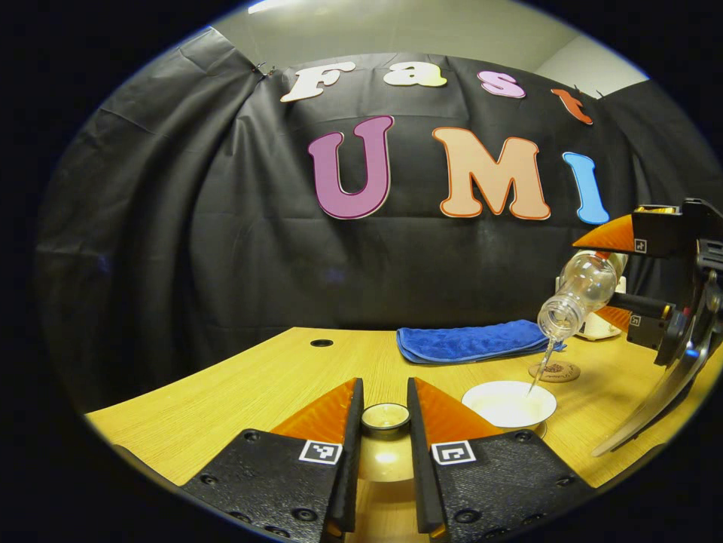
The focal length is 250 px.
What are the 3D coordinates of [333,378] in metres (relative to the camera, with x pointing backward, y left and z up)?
(-0.348, 0.048, -0.193)

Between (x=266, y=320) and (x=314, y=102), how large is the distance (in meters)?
0.875

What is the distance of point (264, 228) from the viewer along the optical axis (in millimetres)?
659

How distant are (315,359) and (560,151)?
0.970 metres

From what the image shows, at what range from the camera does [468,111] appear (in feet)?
1.818

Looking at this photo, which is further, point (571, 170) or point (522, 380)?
point (571, 170)

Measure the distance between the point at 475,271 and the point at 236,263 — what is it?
665 millimetres

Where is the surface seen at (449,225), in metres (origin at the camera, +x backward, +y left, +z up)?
(-0.580, -0.225, 0.135)

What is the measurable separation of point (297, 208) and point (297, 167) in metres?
0.157

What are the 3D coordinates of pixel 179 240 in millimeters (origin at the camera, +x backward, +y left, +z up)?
(-517, 499, 99)

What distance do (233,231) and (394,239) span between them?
0.467 meters

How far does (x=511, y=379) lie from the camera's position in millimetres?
279

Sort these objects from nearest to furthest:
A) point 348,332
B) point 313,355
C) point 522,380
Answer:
point 522,380 < point 313,355 < point 348,332

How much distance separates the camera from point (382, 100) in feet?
2.027

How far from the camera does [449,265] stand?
0.589 meters

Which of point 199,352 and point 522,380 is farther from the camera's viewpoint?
point 199,352

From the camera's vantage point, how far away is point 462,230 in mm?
575

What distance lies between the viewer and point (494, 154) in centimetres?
53.3

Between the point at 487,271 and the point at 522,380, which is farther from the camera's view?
the point at 487,271

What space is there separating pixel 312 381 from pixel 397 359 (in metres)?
0.172

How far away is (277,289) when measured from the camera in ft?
2.184

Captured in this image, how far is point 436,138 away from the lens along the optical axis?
1.862ft

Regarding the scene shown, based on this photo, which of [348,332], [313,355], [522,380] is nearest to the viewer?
[522,380]
